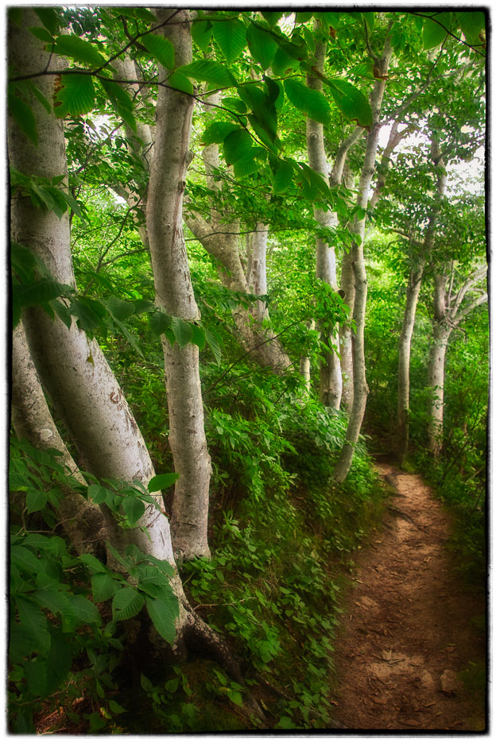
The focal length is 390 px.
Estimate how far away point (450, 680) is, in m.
2.60
